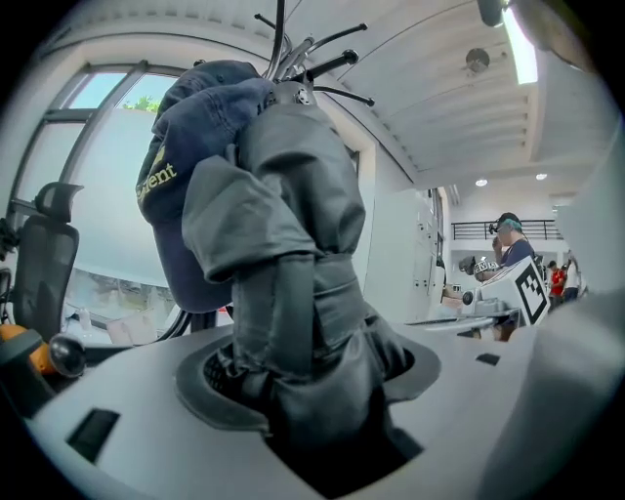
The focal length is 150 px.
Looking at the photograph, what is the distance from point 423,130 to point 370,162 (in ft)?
2.890

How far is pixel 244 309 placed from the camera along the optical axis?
0.079m

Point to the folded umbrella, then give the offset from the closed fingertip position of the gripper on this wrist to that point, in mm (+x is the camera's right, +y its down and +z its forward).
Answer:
(293,284), offset (-18, -35, -35)

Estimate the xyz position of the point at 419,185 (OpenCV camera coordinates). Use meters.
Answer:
(1.815, -1.092, 2.049)

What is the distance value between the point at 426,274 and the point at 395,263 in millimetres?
428

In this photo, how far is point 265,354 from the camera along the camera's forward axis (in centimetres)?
7.4

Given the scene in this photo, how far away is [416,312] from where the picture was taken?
1.043 m

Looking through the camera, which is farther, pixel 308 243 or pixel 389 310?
pixel 389 310

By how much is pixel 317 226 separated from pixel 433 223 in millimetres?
1863

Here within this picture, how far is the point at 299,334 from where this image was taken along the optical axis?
74mm

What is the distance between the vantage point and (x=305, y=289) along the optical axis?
76 mm

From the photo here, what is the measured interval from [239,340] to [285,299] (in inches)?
1.76

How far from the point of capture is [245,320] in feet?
0.259

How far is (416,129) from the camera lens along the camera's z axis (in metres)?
1.278

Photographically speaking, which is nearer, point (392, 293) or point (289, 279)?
point (289, 279)

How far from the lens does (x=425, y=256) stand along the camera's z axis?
1145mm

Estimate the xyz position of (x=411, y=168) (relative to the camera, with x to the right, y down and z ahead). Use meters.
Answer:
(1.577, -1.287, 1.899)

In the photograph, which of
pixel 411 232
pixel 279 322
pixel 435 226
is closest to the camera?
pixel 279 322
